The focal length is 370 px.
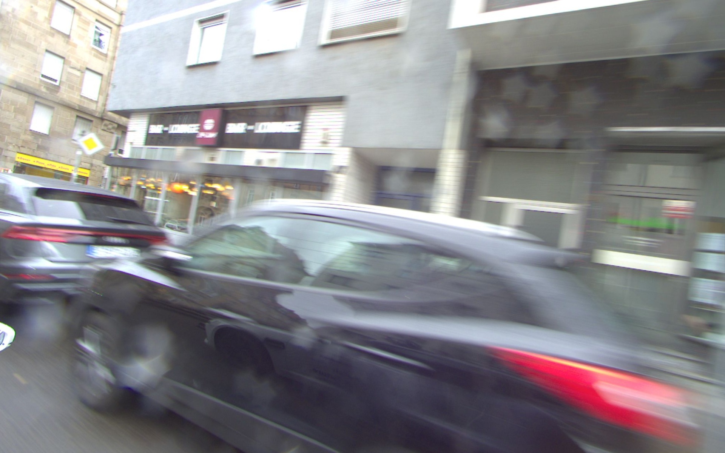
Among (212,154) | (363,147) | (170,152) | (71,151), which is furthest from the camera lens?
(71,151)

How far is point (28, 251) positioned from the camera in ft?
12.6

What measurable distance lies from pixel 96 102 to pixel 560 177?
3021cm

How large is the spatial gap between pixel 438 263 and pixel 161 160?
12217 mm

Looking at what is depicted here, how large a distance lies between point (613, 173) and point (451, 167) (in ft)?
8.08

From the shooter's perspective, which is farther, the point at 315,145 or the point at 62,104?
the point at 62,104

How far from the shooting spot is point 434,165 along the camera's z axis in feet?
25.6

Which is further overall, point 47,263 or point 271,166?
point 271,166

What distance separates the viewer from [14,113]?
22.2 meters

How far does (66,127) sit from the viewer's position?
24514 millimetres

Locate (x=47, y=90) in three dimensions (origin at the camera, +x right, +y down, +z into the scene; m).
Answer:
(-19.92, -8.86, 23.42)

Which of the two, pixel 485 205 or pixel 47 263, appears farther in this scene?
pixel 485 205

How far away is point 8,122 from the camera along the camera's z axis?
22.1 m

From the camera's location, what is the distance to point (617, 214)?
6509mm

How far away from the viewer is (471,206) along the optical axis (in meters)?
6.56

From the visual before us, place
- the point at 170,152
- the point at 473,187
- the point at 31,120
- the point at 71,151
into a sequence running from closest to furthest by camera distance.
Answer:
the point at 473,187
the point at 170,152
the point at 31,120
the point at 71,151

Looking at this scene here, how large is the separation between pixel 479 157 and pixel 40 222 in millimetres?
6214

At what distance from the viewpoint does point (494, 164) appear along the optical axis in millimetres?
6939

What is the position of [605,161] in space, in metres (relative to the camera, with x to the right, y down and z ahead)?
(3.58, -1.08, 5.53)

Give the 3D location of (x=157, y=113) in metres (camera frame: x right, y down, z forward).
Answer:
(-6.63, -3.82, 11.96)

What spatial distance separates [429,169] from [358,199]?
5.41ft

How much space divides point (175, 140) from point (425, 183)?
312 inches

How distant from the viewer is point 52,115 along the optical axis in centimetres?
2389
